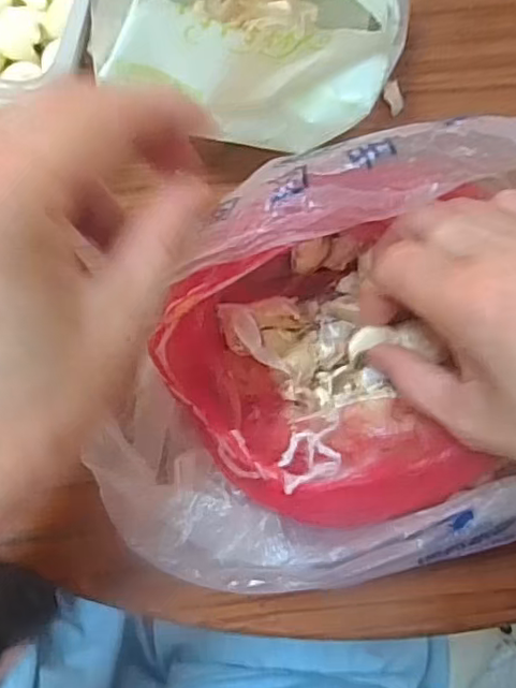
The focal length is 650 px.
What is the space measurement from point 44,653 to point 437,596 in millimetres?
360

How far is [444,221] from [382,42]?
96 mm

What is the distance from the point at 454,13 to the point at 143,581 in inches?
13.90

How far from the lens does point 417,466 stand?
0.288 metres

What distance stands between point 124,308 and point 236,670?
1.332 ft

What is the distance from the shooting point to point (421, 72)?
0.392 meters

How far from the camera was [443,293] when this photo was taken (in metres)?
0.254

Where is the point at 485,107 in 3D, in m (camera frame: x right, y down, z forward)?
(0.121, -0.126, 0.389)

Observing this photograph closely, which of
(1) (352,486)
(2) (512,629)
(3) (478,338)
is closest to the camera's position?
(3) (478,338)

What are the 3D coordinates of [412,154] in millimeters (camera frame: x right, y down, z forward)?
(54, -67, 254)

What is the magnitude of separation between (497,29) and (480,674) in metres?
0.532

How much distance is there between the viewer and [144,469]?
0.911ft

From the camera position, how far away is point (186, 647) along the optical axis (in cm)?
54.3

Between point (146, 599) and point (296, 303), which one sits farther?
point (296, 303)

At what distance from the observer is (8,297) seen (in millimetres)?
156

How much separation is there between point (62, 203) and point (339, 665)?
463mm

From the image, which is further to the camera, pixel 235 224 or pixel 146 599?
pixel 146 599

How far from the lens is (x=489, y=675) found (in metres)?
0.598

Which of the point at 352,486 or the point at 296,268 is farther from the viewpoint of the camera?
the point at 296,268

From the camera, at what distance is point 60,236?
167 mm

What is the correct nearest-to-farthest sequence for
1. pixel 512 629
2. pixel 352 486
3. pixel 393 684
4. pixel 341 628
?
pixel 352 486 < pixel 341 628 < pixel 393 684 < pixel 512 629

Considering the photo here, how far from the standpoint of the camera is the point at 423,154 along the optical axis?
0.834 ft

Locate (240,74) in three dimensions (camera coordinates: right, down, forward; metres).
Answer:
(-0.009, -0.116, 0.300)
